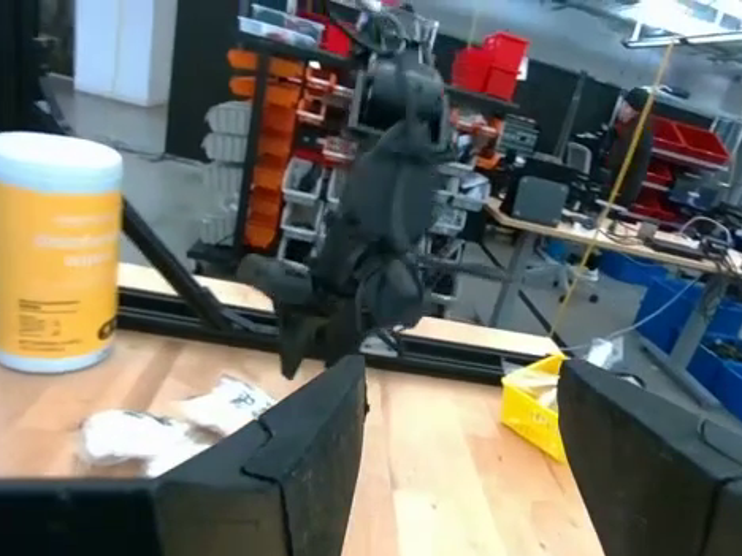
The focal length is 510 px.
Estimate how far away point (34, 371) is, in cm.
49.3
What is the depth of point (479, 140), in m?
2.22
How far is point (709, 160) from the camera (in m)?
4.48
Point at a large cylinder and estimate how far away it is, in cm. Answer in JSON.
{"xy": [51, 175], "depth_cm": 43.5}
